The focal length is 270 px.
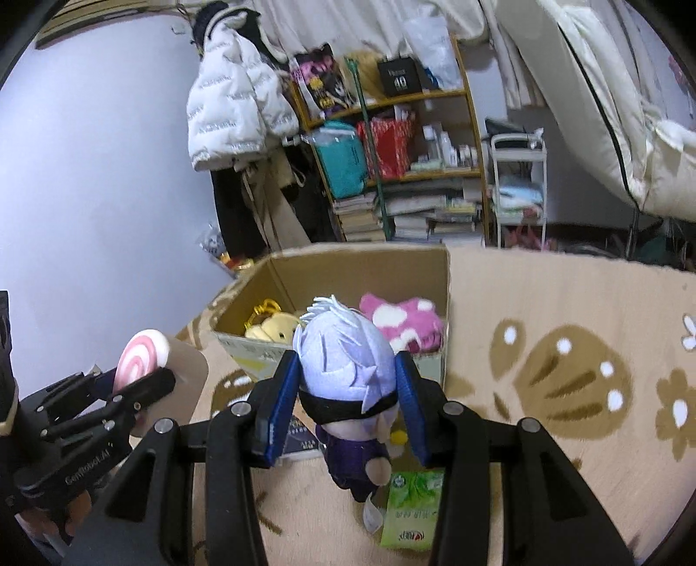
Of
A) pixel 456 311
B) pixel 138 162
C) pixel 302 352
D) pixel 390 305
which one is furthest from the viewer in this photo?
pixel 138 162

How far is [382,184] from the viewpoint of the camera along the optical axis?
1.09m

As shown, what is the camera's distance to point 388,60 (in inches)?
29.05

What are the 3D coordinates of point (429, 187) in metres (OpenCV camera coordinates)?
(0.354, -0.435, 1.053)

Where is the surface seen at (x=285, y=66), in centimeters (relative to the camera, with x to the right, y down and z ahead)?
(-29.6, -106.9, 93.7)

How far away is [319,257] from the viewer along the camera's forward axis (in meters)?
0.34

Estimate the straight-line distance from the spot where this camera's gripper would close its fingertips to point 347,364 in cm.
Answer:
2.9

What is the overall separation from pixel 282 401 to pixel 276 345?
0.505 feet

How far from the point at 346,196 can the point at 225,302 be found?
0.76 metres

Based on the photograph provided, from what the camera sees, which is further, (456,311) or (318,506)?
(456,311)

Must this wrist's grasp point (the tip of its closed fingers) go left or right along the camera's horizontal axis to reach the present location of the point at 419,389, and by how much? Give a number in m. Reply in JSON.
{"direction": "right", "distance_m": 0.025}

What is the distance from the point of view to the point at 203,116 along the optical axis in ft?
2.33

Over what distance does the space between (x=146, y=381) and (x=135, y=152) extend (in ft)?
4.35

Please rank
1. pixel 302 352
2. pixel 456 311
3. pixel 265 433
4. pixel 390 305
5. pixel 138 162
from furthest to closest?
pixel 138 162 > pixel 456 311 > pixel 390 305 > pixel 302 352 > pixel 265 433

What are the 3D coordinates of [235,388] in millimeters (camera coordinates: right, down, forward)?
(-159, 141, 342)

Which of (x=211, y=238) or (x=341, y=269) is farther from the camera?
(x=211, y=238)

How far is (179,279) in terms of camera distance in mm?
1143

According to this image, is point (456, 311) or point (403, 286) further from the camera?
point (456, 311)

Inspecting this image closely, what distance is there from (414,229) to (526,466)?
45.71 inches

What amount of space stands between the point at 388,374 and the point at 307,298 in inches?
11.99

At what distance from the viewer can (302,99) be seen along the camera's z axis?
0.91 m

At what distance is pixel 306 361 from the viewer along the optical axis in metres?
0.11

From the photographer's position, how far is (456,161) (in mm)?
944

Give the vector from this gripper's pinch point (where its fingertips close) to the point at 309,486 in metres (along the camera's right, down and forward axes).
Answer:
(-0.039, 0.162, 0.087)

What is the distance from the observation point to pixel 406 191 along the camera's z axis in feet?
3.59

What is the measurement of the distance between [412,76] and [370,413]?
1090 millimetres

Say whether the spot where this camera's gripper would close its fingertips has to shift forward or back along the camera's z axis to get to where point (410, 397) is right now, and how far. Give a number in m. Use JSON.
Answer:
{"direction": "back", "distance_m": 0.041}
